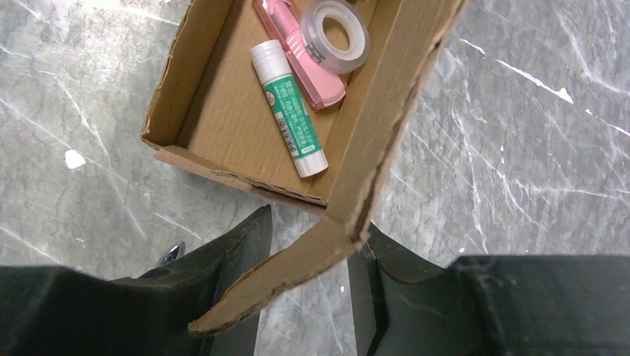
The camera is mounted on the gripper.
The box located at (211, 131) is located 88 millimeters from the end effector's fingertips.
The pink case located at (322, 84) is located 92 millimeters from the end effector's fingertips.
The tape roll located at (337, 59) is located 105 millimeters from the end effector's fingertips.
